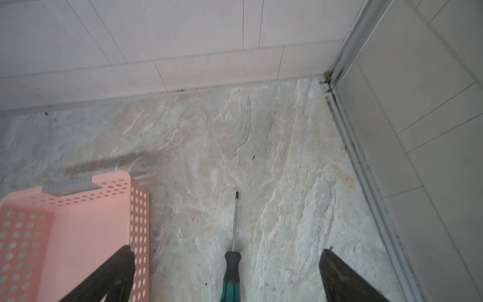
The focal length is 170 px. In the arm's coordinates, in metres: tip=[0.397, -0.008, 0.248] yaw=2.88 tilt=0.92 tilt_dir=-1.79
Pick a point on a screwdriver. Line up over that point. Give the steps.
Screwdriver: at (232, 260)
Going straight down, the gripper lands at: (240, 248)
Offset right in the image ≈ -0.014 m
Offset up in the image ≈ -0.017 m
Image right, in the arm's axes = (cos(yaw), sin(yaw)) = (cos(2.88), sin(2.88)) = (-0.966, 0.259)
Image up, in the arm's axes = (-sin(yaw), cos(yaw)) = (-0.259, -0.966)
Move = offset right × image right + offset up × image up = -0.014 × (-0.966, 0.259) + (-0.017) × (-0.259, -0.966) = (0.018, 0.013) m
Target = tip + move = (0.397, -0.008) + (0.018, 0.013) = (0.415, 0.005) m
Distance to move = √(0.018² + 0.013²) = 0.022 m
Lined up already (within 0.02 m)? 0.022 ≥ 0.02, so no
